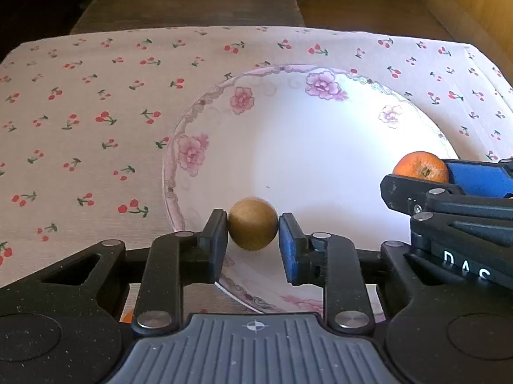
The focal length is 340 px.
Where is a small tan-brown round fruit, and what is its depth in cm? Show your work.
Position in the image: (252, 217)
Endpoints: (252, 197), (252, 250)
Apparent span = 250 - 197 = 53 px
Real span ≈ 2.3 cm
Distance = focal length × real span / apparent span = 340 × 2.3 / 53 = 14.8 cm
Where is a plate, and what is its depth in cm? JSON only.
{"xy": [306, 138], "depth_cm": 23.1}
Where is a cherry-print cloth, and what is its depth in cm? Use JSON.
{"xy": [48, 166], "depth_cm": 20.5}
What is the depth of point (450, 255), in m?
0.081
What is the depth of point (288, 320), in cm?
6.1
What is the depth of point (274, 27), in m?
0.333
